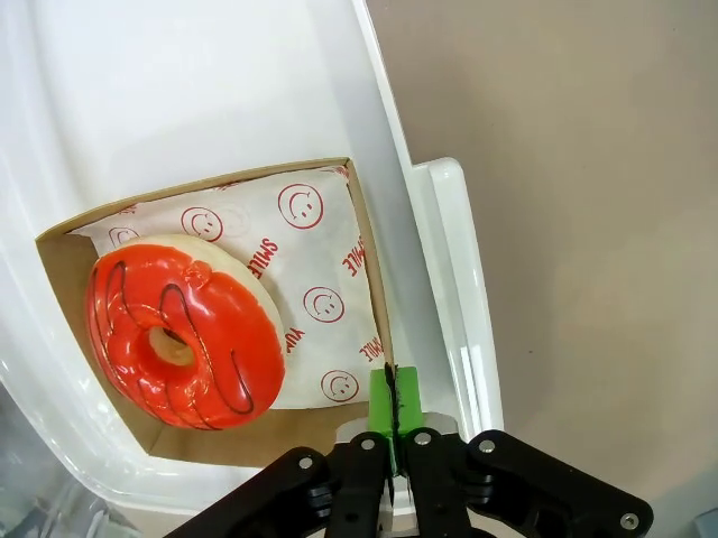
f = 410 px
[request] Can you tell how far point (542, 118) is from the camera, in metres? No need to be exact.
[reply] around 0.14 metres
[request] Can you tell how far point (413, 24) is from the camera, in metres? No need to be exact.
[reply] around 0.13 metres
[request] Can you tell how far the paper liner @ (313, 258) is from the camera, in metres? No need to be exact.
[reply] around 0.17 metres
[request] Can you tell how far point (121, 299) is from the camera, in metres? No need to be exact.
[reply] around 0.16 metres
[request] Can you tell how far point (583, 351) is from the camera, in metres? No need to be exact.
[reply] around 0.19 metres
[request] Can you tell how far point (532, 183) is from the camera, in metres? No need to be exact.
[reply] around 0.15 metres
